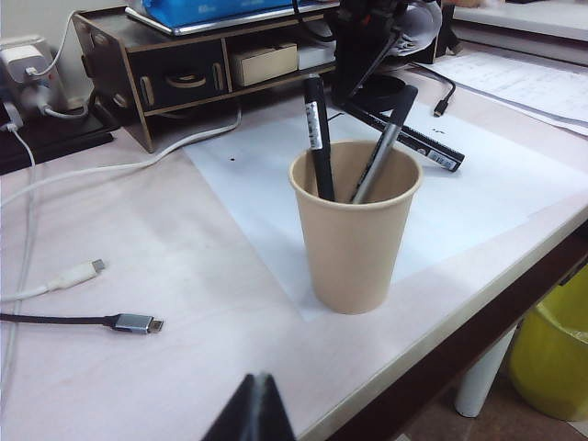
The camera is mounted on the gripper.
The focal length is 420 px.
the white paper sheet located at (496,197) left or right of hand ... right
end effector advance needed to reach the white paper sheet located at (496,197) (millimetres) ... 271
